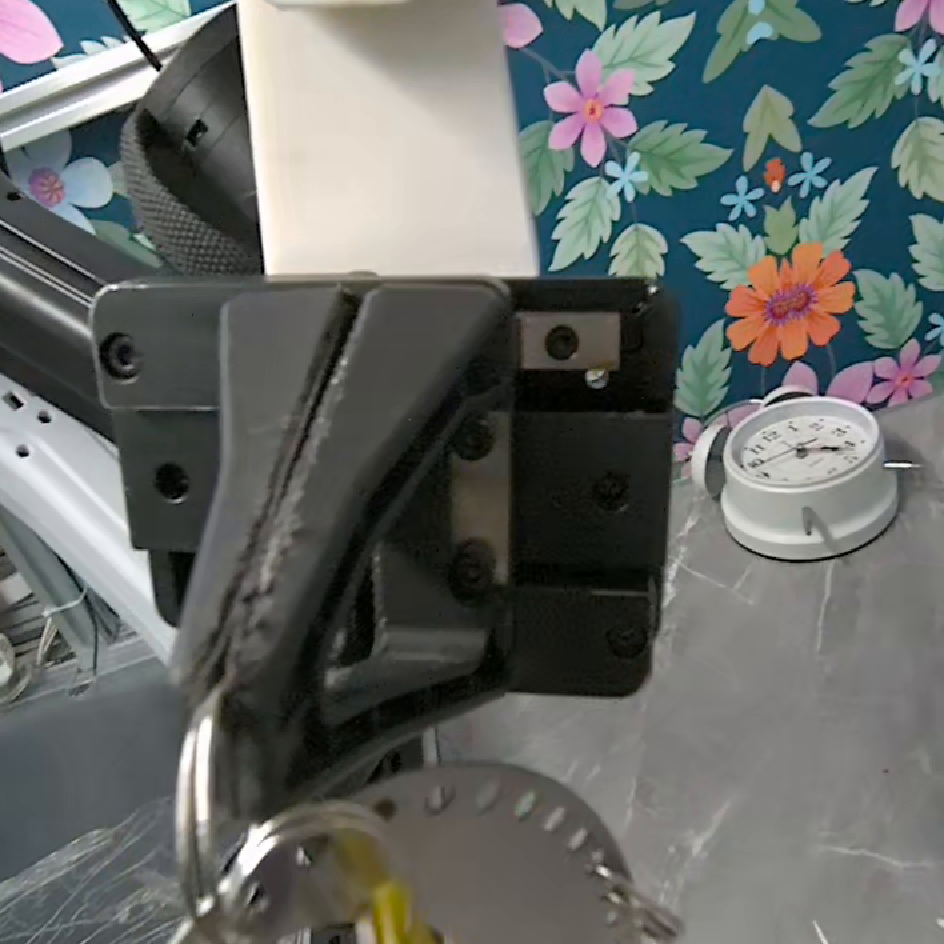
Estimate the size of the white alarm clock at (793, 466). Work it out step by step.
Physical span ~ 11.6 cm
Endpoints: (762, 407), (840, 554)
Apparent span = sqrt((840 - 762)**2 + (554 - 407)**2) = 166 px
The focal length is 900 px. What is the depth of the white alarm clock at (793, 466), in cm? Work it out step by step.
Distance from the camera = focal length * physical span / apparent span = 900 * 11.6 / 166 = 62.9 cm
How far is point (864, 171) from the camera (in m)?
0.683
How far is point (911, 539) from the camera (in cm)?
58.5
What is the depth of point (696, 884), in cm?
45.3
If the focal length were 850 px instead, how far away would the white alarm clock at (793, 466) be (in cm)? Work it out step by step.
Distance from the camera = focal length * physical span / apparent span = 850 * 11.6 / 166 = 59.4 cm
